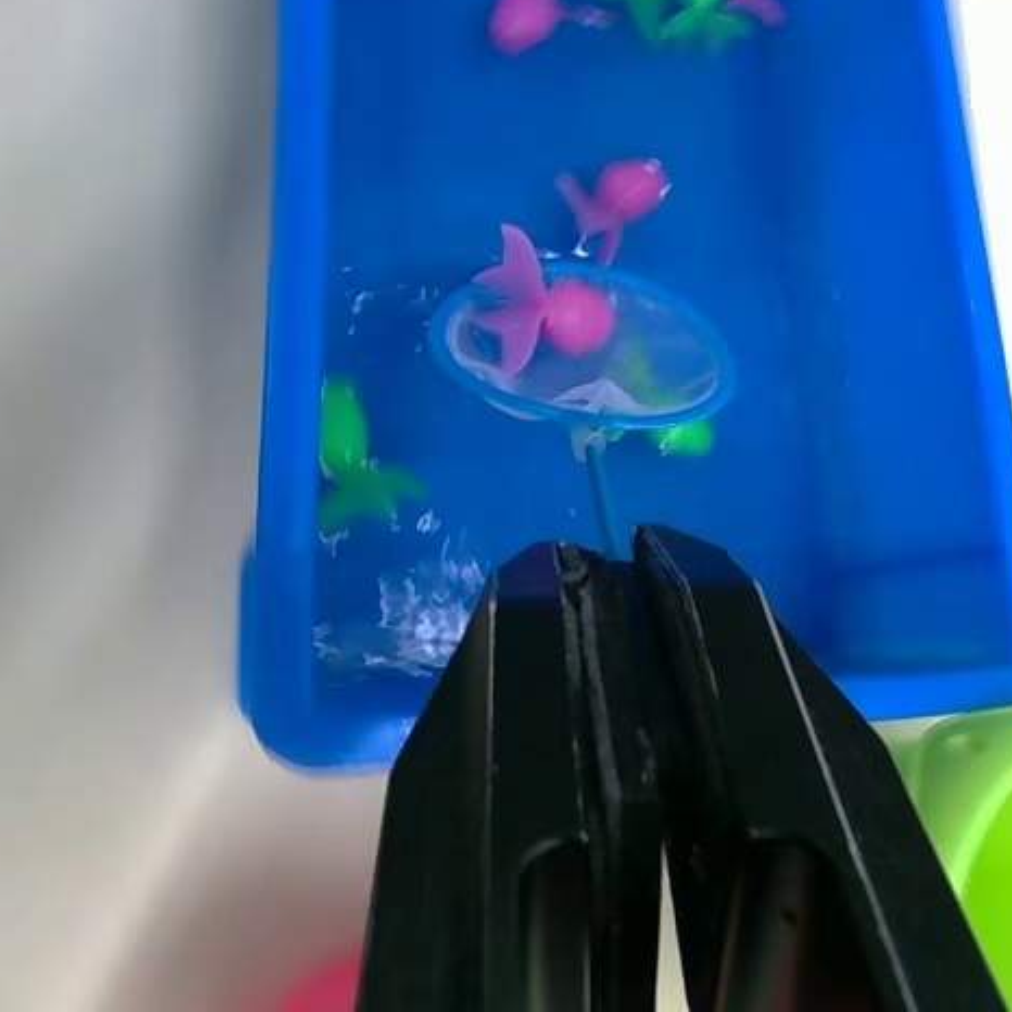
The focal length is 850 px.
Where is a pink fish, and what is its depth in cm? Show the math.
Location: (570, 311)
Opposite edges: (478, 276), (578, 352)
Size in pixels = √((578 − 478)² + (352 − 276)²) = 126 px
Physical size ≈ 3.4 cm
Distance = focal length × physical size / size in pixels = 850 × 3.4 / 126 = 22.9 cm
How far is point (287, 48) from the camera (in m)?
0.175
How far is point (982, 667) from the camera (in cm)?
20.8
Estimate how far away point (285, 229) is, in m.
0.166
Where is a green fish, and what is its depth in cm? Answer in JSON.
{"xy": [363, 489], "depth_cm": 21.5}
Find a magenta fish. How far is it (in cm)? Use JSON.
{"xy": [526, 14], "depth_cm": 25.3}
